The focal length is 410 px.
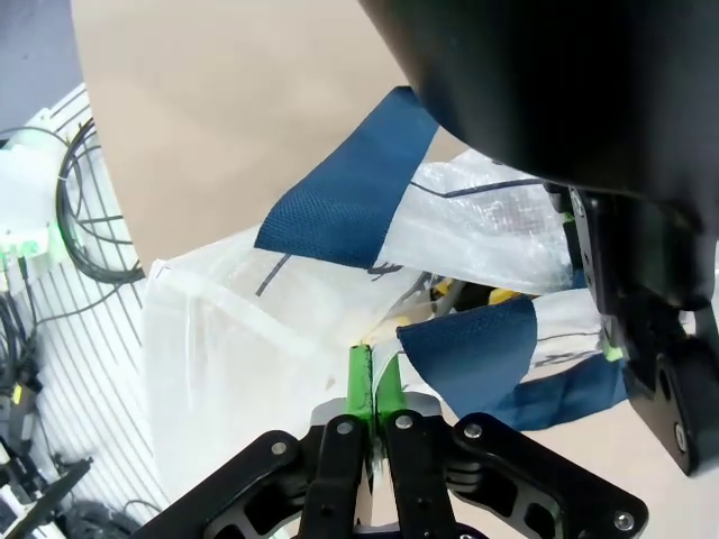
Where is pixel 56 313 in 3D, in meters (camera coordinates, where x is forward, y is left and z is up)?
(0.514, 0.473, -0.058)

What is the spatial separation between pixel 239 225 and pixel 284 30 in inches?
7.37

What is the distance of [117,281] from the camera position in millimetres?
502

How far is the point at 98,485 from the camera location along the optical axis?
0.553 m

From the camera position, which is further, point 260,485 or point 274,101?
point 274,101

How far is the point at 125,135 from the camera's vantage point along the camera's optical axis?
1.121 feet

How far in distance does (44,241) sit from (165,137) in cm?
32.7

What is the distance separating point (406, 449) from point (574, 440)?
38.4 cm

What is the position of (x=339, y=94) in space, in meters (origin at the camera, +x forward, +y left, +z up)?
(0.337, 0.018, 0.161)

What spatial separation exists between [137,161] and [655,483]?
0.716 metres

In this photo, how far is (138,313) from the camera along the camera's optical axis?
51.3 cm

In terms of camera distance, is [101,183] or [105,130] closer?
[105,130]

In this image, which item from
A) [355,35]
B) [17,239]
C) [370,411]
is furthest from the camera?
[17,239]

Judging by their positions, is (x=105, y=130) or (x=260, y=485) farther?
(x=105, y=130)

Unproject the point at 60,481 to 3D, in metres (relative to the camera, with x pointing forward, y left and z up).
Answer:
(0.456, 0.468, -0.319)

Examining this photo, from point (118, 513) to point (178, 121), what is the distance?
2.211 feet

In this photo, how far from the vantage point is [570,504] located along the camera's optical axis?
2.75 inches

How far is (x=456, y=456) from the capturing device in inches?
3.72

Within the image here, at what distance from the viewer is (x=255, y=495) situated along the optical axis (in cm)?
8.6

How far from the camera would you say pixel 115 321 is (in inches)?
20.26

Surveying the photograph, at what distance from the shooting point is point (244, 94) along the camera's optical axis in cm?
33.6

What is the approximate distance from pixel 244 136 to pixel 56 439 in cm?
63.1

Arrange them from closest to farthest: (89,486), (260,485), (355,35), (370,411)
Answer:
(260,485) → (370,411) → (355,35) → (89,486)
